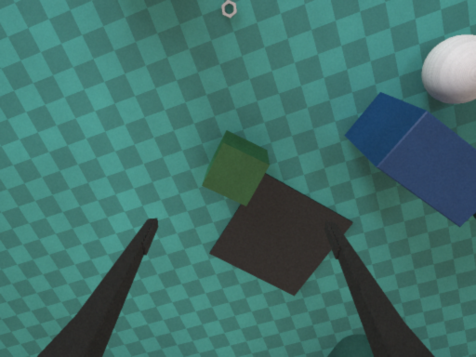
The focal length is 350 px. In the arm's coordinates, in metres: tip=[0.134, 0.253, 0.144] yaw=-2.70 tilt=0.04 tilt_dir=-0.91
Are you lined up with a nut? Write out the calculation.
Nut: at (223, 8)
Where the gripper would land: (244, 137)
Offset right in the picture ≈ -0.016 m
Offset up in the picture ≈ 0.090 m
Picture right, in the arm's axes = (cos(yaw), sin(yaw)) = (cos(-2.70), sin(-2.70)) = (-0.904, -0.427)
Picture up, in the arm's axes = (-sin(yaw), cos(yaw)) = (0.427, -0.904)
Move = offset right × picture right + offset up × picture up = -0.016 × (-0.904, -0.427) + 0.090 × (0.427, -0.904) = (0.053, -0.075) m
Target = tip + move = (0.134, 0.253) + (0.053, -0.075) = (0.187, 0.178) m
Length of the move = √(0.053² + (-0.075)²) = 0.092 m
Lined up (within 0.02 m)? 0.092 ≥ 0.02, so no
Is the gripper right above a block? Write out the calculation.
Block: at (236, 168)
Where the gripper would land: (244, 137)
Offset right in the picture ≈ -0.005 m
Offset up in the picture ≈ -0.013 m
Picture right, in the arm's axes = (cos(yaw), sin(yaw)) = (cos(-2.70), sin(-2.70)) = (-0.904, -0.427)
Picture up, in the arm's axes = (-sin(yaw), cos(yaw)) = (0.427, -0.904)
Move = offset right × picture right + offset up × picture up = -0.005 × (-0.904, -0.427) + (-0.013) × (0.427, -0.904) = (-0.001, 0.014) m
Target = tip + move = (0.134, 0.253) + (-0.001, 0.014) = (0.133, 0.267) m
Length of the move = √((-0.001)² + 0.014²) = 0.014 m
Lined up (within 0.02 m)? 0.014 < 0.02, so yes
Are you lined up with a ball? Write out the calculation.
Ball: at (452, 70)
Where the gripper would land: (244, 137)
Offset right in the picture ≈ 0.127 m
Offset up in the picture ≈ 0.055 m
Picture right, in the arm's axes = (cos(yaw), sin(yaw)) = (cos(-2.70), sin(-2.70)) = (-0.904, -0.427)
Picture up, in the arm's axes = (-sin(yaw), cos(yaw)) = (0.427, -0.904)
Move = offset right × picture right + offset up × picture up = 0.127 × (-0.904, -0.427) + 0.055 × (0.427, -0.904) = (-0.091, -0.104) m
Target = tip + move = (0.134, 0.253) + (-0.091, -0.104) = (0.043, 0.149) m
Length of the move = √((-0.091)² + (-0.104)²) = 0.138 m
Lined up (within 0.02 m)? 0.138 ≥ 0.02, so no
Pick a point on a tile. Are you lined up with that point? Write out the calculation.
Tile: at (278, 235)
Where the gripper would land: (244, 137)
Offset right in the picture ≈ 0.031 m
Offset up in the picture ≈ -0.087 m
Picture right, in the arm's axes = (cos(yaw), sin(yaw)) = (cos(-2.70), sin(-2.70)) = (-0.904, -0.427)
Picture up, in the arm's axes = (-sin(yaw), cos(yaw)) = (0.427, -0.904)
Move = offset right × picture right + offset up × picture up = 0.031 × (-0.904, -0.427) + (-0.087) × (0.427, -0.904) = (-0.065, 0.065) m
Target = tip + move = (0.134, 0.253) + (-0.065, 0.065) = (0.069, 0.318) m
Length of the move = √((-0.065)² + 0.065²) = 0.092 m
Lined up (within 0.02 m)? 0.092 ≥ 0.02, so no
